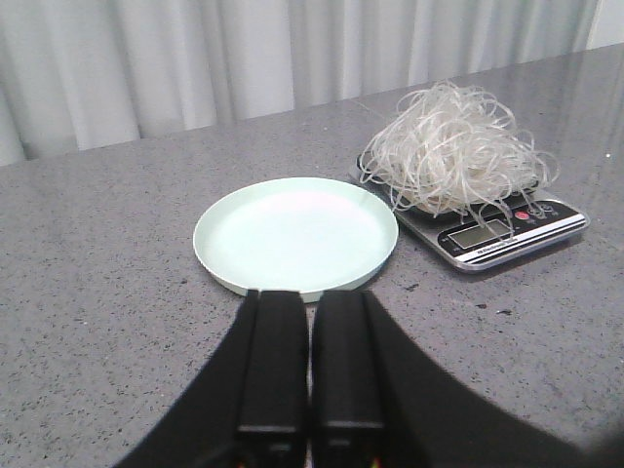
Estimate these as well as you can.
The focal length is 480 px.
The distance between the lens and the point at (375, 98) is 78.5 cm.
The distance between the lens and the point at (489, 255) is 38.8 cm.
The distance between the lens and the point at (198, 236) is 43.7 cm.
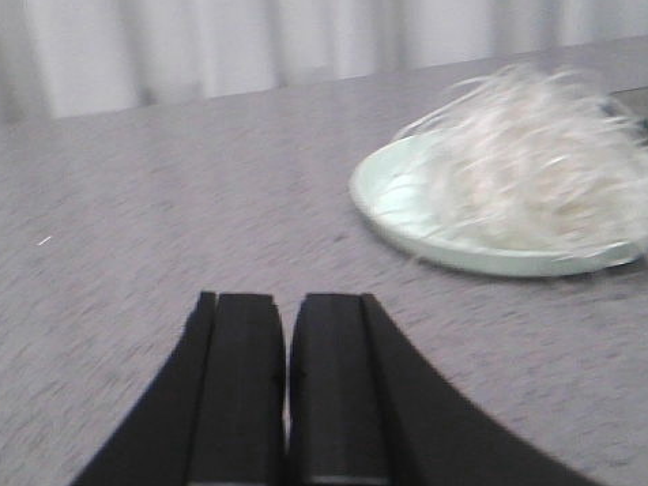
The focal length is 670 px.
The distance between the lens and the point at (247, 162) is 52.9 cm.
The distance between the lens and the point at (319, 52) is 73.2 cm.
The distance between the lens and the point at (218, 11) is 66.3 cm.
